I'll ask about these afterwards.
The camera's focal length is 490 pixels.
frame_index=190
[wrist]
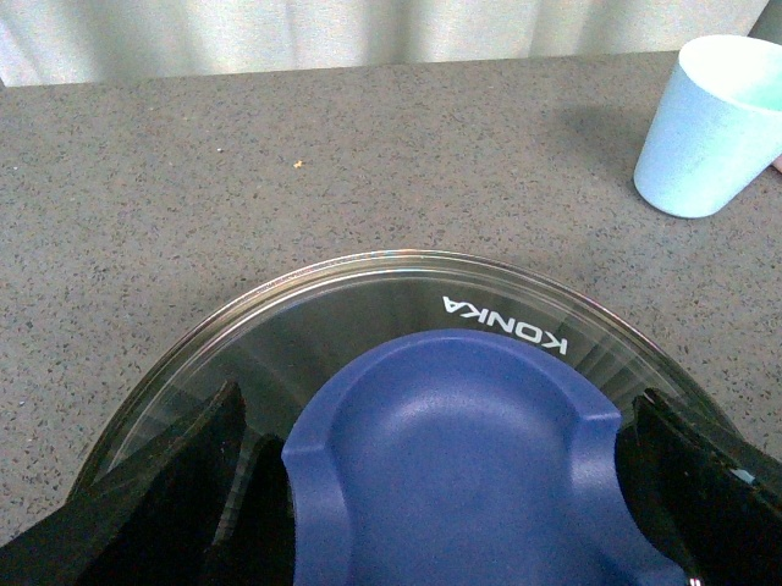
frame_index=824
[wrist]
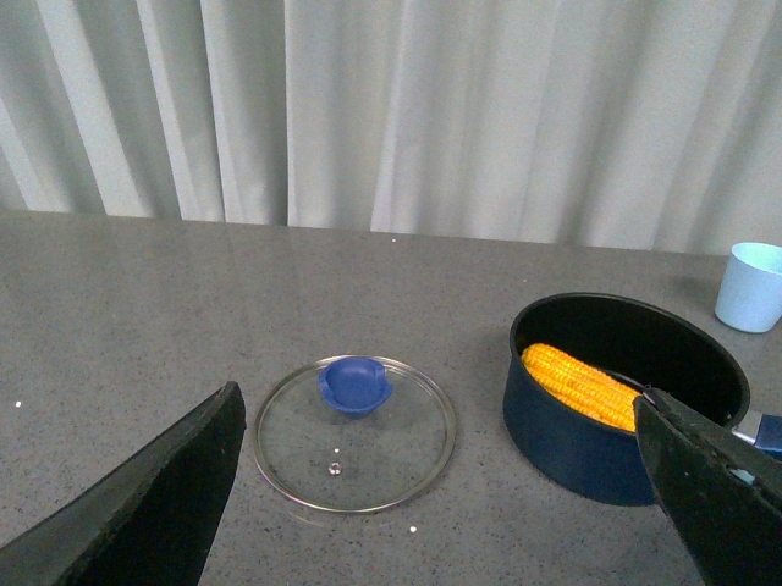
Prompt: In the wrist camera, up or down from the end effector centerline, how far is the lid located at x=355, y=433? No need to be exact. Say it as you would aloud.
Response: Down twenty-three centimetres.

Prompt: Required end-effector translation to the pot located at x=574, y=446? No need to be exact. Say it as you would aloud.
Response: Right twelve centimetres, down nineteen centimetres and forward sixteen centimetres.

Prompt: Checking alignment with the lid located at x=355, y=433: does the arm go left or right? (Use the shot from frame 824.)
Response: Left.

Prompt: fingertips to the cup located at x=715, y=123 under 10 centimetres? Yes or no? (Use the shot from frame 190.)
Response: No.

